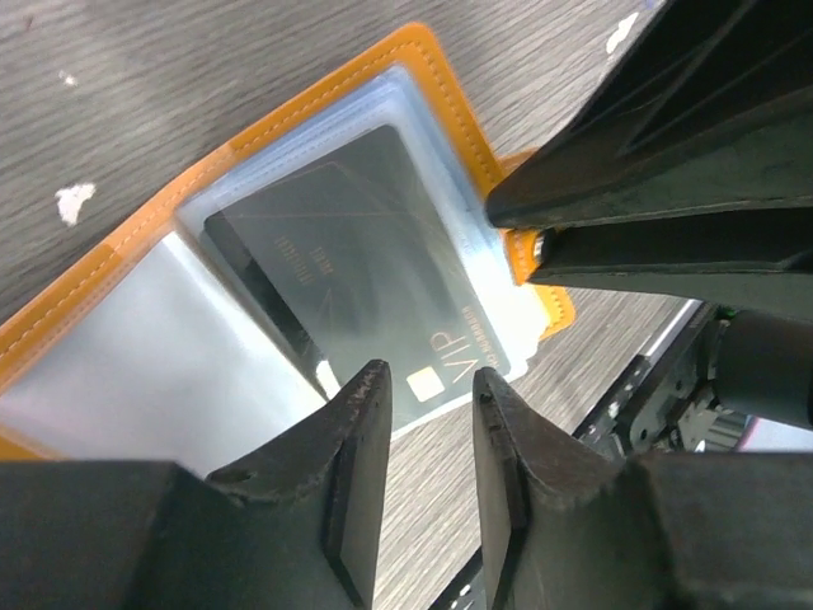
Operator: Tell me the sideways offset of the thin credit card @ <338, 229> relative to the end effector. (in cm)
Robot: 2.3 centimeters to the left
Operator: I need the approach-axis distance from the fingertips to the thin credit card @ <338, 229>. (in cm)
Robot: roughly 2.2 centimeters
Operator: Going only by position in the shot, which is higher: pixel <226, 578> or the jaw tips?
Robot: the jaw tips
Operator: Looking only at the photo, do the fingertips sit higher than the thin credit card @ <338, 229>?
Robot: no
